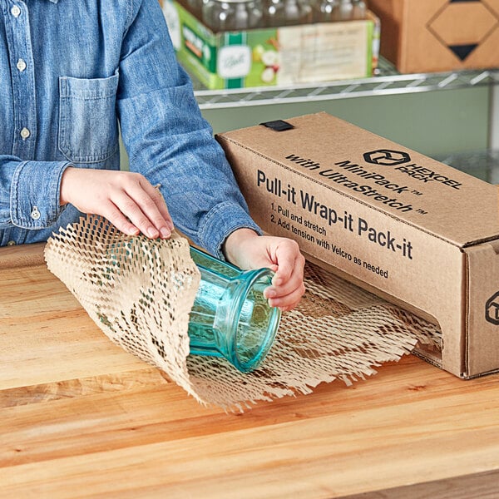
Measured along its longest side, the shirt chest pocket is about 0.13 m.
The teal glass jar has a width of 0.15 m.
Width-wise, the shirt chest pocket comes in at 0.09 m.
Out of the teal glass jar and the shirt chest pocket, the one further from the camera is the shirt chest pocket.
